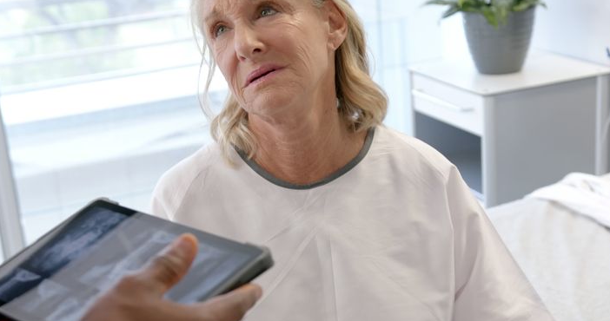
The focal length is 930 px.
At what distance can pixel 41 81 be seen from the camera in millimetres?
3230

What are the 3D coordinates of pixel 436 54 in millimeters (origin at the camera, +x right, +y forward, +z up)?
(538, 3807, 435)

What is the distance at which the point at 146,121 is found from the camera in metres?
3.41

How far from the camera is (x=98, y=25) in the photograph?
10.6 feet

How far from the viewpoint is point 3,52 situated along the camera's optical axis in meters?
3.16

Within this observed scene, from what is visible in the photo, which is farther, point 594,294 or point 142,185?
point 142,185

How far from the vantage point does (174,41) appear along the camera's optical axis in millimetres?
3369

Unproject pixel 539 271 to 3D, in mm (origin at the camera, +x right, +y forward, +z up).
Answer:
(519, 2045, -245)

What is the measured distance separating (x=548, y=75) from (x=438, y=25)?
2.43 ft

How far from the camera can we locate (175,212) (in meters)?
1.30

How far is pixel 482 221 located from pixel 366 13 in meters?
2.42

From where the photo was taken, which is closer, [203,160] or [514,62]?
[203,160]

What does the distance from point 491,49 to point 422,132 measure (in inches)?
18.8

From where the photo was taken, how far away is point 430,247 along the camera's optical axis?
4.18 ft

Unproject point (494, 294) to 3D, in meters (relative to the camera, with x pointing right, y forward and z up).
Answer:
(0.26, 1.29, -0.19)

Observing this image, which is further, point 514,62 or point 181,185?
point 514,62

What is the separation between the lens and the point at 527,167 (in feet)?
9.80

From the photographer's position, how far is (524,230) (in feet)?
7.38

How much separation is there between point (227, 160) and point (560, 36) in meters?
2.20

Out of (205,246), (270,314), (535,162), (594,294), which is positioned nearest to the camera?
(205,246)

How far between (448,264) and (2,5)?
228 cm

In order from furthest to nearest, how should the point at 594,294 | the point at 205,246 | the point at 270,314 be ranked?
the point at 594,294, the point at 270,314, the point at 205,246

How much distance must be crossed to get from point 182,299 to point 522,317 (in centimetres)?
72
